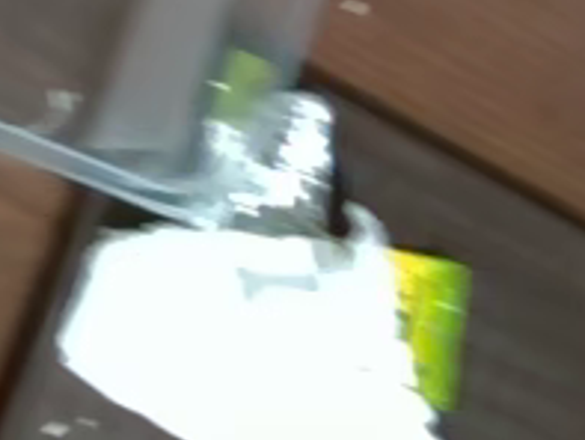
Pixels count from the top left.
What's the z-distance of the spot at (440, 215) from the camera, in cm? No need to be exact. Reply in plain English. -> Measured from the camera, the spot at (440, 215) is 41 centimeters away.
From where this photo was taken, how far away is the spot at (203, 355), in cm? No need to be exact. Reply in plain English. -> The range from the camera to the spot at (203, 355) is 32 centimeters.
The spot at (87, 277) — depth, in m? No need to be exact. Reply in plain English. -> The estimated depth of the spot at (87, 277) from the camera is 0.31 meters.
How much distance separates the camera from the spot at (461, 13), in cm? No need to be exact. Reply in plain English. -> The spot at (461, 13) appears at a camera distance of 41 centimeters.
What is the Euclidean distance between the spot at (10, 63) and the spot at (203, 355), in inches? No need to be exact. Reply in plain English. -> The real-world distance between the spot at (10, 63) and the spot at (203, 355) is approximately 5 inches.
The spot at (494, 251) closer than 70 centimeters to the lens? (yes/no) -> yes
